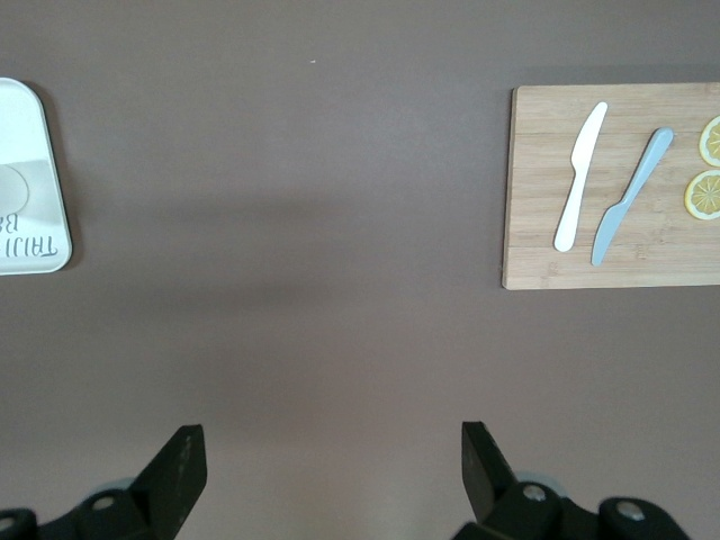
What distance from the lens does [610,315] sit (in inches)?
22.19

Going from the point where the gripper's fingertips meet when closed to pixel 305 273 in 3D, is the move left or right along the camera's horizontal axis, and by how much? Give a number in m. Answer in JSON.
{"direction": "left", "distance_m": 0.060}

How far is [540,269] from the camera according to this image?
536 millimetres

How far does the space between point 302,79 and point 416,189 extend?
0.597 ft

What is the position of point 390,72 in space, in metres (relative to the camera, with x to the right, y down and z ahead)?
(0.032, -0.226, 0.491)

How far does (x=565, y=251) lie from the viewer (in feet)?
1.74

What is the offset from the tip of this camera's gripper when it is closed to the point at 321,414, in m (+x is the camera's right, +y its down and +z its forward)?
(-0.045, 0.134, 0.426)

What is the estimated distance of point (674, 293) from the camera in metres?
0.56

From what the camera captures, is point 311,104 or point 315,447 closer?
point 311,104

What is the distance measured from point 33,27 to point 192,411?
48.6 cm

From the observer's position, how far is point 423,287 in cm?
55.0

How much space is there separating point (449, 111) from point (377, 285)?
223 millimetres

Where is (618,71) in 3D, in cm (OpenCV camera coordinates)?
(29.4, -23.0, 49.5)

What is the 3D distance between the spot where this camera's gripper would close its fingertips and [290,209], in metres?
0.39

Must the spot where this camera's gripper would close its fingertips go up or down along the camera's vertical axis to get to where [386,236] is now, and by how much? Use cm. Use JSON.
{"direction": "up", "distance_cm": 10.3}

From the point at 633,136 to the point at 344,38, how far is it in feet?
1.15

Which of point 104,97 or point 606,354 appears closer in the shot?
point 104,97

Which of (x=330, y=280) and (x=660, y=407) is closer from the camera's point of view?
(x=330, y=280)

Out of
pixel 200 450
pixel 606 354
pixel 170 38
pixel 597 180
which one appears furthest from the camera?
pixel 606 354

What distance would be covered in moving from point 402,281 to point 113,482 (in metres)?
0.49

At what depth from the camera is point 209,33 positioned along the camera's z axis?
0.48m

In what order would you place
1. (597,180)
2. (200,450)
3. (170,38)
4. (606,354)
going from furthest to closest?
(606,354), (597,180), (170,38), (200,450)

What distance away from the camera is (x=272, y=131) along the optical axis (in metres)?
0.50

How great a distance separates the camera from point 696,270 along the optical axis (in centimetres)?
54.1

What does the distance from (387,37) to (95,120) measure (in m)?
0.35

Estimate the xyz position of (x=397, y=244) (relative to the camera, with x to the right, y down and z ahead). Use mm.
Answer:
(43, -33, 537)

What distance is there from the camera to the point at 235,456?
1.973 feet
